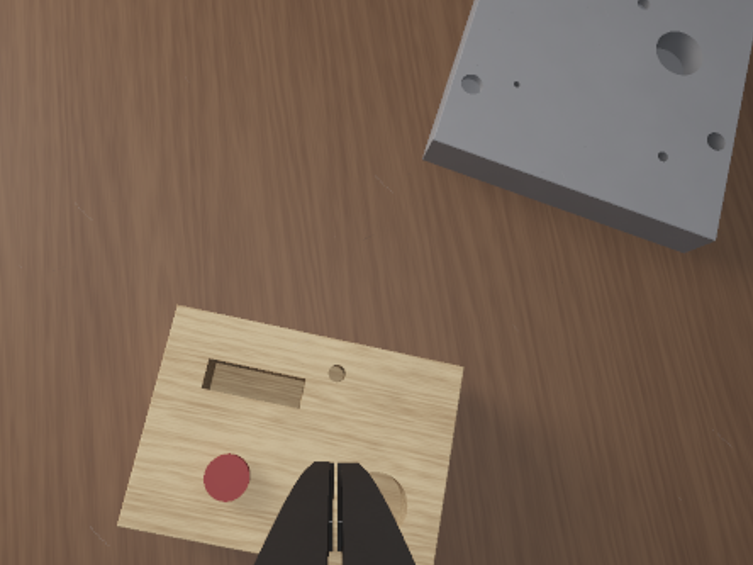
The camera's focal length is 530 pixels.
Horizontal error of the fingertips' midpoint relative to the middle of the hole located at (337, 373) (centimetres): 3.7 cm
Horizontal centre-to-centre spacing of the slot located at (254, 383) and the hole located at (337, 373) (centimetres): 4.2 cm
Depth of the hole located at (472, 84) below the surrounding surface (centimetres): 0.5 cm
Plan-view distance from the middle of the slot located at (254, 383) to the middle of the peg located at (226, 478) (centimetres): 4.5 cm
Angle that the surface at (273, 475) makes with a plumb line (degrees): 90 deg
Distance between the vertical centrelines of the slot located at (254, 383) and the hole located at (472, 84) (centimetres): 23.1 cm
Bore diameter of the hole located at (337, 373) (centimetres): 0.9 cm
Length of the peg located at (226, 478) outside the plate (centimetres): 0.6 cm
